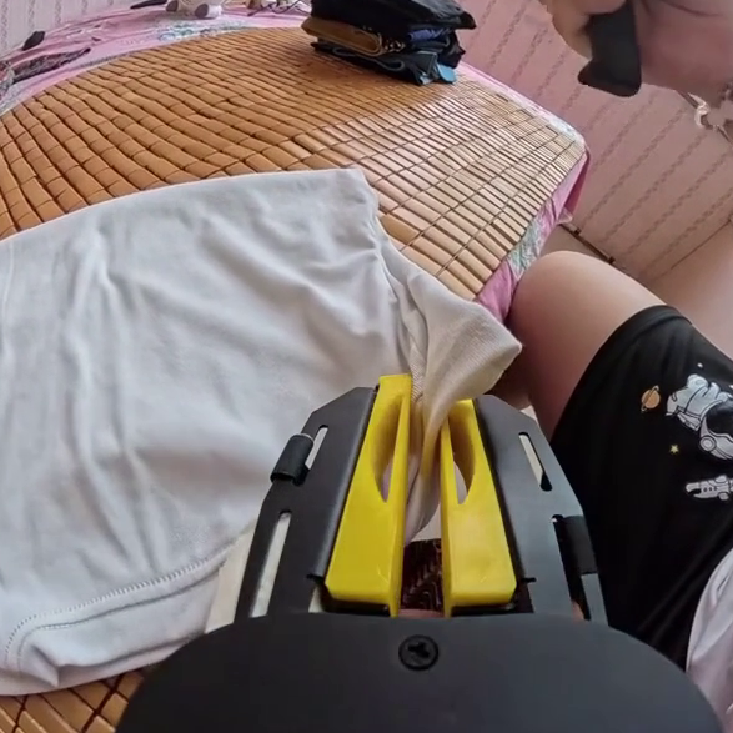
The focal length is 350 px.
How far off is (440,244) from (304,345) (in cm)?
17.3

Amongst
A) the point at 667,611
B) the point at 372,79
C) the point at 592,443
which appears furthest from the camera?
the point at 372,79

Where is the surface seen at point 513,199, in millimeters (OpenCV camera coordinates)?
(188, -226, 410)

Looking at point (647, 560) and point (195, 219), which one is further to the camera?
point (195, 219)

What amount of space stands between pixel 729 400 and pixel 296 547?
0.266 meters

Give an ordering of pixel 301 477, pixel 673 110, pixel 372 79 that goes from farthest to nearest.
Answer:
pixel 673 110
pixel 372 79
pixel 301 477

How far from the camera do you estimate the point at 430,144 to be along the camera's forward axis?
42.9 cm

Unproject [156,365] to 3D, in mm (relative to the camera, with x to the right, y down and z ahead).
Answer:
(-131, -1, 202)

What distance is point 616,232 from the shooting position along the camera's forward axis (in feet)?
4.236

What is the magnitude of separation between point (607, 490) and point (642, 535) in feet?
0.136

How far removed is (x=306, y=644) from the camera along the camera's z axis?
0.047 metres

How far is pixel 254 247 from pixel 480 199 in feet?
0.903

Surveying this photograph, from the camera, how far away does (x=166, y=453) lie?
0.179 m

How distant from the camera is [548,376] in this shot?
0.929 feet

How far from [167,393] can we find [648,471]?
304 mm

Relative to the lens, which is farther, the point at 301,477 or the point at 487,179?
the point at 487,179

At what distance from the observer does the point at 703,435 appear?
153 mm

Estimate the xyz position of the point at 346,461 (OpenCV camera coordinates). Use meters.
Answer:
(-0.005, 0.024, 0.088)

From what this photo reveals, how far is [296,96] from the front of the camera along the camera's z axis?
425 millimetres

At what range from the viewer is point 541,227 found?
0.437m

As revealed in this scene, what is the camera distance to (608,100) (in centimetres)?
95.9

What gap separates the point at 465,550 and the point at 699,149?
1745 millimetres

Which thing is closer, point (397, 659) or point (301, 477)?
point (397, 659)
